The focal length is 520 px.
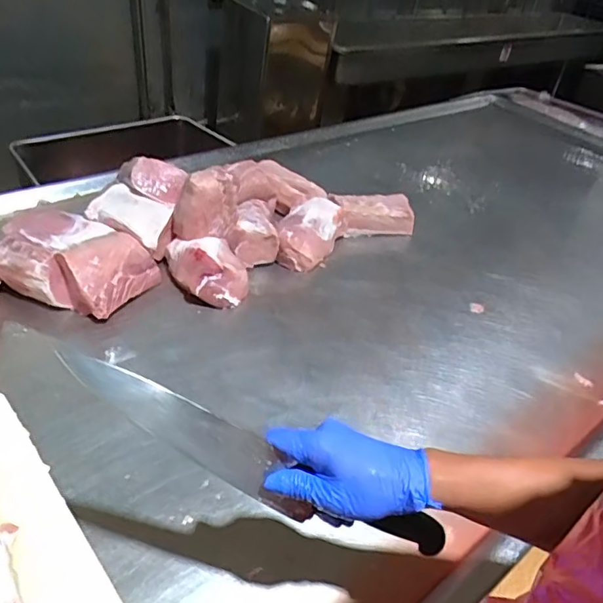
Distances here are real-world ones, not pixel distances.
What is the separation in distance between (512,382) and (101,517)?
0.670m

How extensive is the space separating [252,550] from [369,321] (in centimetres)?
47.6

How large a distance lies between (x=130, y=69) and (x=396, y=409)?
240.2 cm

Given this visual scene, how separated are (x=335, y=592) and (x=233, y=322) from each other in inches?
18.82

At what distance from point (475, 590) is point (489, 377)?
0.392 metres

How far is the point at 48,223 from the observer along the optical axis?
1.013 m

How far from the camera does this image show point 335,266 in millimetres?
1111

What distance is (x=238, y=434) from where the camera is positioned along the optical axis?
434 millimetres

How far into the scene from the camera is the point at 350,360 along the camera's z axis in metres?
0.879

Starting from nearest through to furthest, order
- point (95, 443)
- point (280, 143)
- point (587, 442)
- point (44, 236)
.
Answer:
1. point (95, 443)
2. point (587, 442)
3. point (44, 236)
4. point (280, 143)

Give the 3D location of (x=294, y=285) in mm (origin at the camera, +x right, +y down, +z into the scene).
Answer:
(-14, -32, 1035)

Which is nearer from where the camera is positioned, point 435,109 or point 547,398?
point 547,398

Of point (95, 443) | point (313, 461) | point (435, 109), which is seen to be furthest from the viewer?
point (435, 109)

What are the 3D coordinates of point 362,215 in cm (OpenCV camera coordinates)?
(13.8, -19.4, 117.7)

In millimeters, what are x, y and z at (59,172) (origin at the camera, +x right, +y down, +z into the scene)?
(-860, -457, 1840)

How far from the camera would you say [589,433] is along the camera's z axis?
827 millimetres

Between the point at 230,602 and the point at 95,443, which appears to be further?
the point at 95,443

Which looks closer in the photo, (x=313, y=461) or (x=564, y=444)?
(x=313, y=461)

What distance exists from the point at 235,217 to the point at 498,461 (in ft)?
2.487

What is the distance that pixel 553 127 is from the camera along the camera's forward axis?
2173 mm

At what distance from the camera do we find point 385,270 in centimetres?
109.6

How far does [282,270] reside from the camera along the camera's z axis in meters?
1.067

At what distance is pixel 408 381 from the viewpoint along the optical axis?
2.806 ft
